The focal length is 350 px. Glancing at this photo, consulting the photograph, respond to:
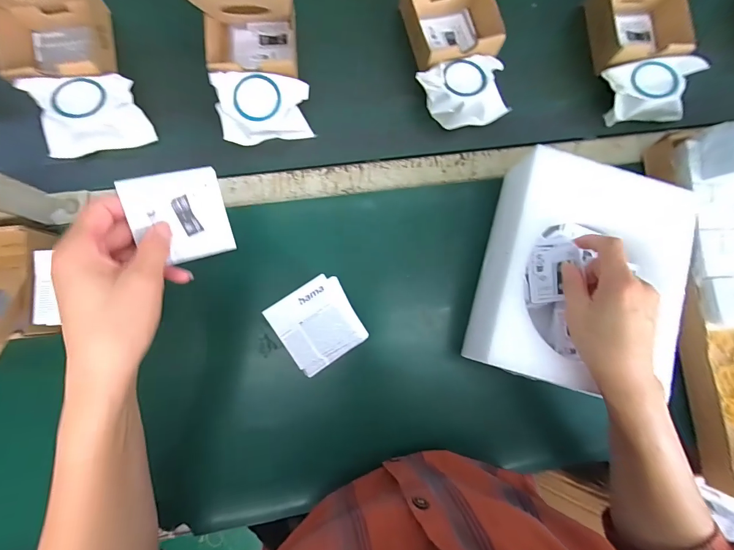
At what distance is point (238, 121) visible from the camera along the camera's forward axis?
1.319 ft

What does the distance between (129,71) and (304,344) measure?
41.3 cm

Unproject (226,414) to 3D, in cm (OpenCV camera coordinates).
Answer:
(-17.8, 17.7, 44.1)

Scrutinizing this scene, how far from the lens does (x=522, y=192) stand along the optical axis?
363 millimetres

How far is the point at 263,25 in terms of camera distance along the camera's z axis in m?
0.45

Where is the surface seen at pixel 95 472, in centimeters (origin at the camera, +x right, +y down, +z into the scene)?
(-18.7, 13.6, 24.0)

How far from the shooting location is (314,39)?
0.47 metres

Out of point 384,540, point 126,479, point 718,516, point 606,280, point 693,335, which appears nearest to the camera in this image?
point 384,540

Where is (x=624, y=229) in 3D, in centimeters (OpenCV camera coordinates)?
(31.8, -5.7, 43.1)

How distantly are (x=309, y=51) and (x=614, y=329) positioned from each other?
48.3cm

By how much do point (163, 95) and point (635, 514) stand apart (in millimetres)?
694

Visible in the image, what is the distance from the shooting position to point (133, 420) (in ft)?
0.89

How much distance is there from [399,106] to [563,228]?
25.8 centimetres

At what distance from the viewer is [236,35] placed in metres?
0.44

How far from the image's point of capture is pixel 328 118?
0.48m

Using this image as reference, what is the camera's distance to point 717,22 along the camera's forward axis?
540mm

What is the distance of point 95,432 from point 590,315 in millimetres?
398

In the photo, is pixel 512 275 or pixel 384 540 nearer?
pixel 384 540

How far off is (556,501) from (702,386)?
9.02 inches

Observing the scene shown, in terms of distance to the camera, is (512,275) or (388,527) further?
(512,275)

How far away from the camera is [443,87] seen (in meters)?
0.41

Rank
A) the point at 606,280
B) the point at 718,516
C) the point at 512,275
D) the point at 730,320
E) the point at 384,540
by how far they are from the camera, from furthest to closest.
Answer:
the point at 718,516, the point at 730,320, the point at 512,275, the point at 606,280, the point at 384,540

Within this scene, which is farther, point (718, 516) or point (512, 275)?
point (718, 516)
